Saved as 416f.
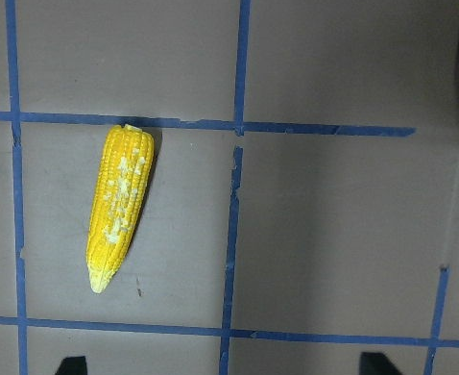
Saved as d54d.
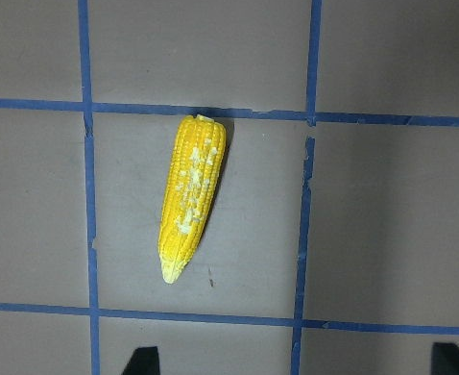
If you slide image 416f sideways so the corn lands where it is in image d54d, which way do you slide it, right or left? right
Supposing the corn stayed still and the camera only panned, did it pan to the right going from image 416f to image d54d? no
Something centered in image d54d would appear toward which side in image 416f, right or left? left
